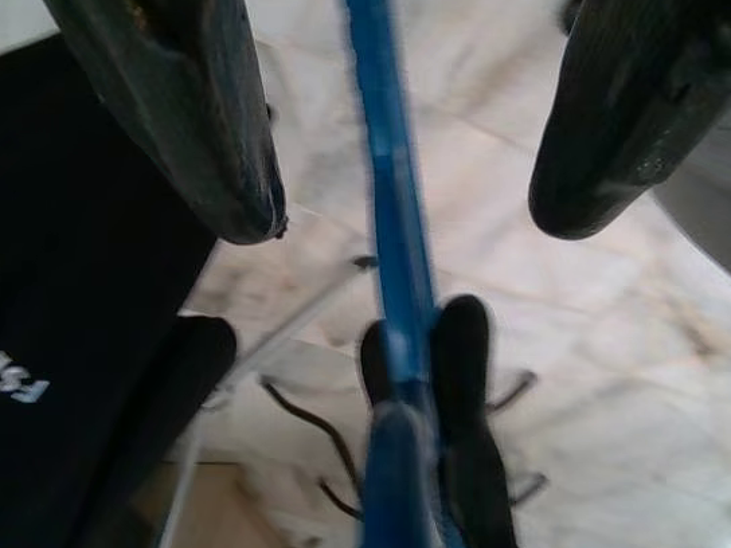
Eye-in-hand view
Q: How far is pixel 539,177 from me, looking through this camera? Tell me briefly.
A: Estimated at 3.7 inches.
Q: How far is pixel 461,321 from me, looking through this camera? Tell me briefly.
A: Estimated at 7.9 inches.
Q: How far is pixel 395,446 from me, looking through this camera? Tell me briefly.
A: Estimated at 3.4 inches.
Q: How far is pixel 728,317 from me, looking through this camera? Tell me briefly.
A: Estimated at 38.3 inches.
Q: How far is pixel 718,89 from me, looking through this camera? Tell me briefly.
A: Estimated at 2.4 inches.
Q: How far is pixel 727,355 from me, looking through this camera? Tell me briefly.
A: Estimated at 39.9 inches.
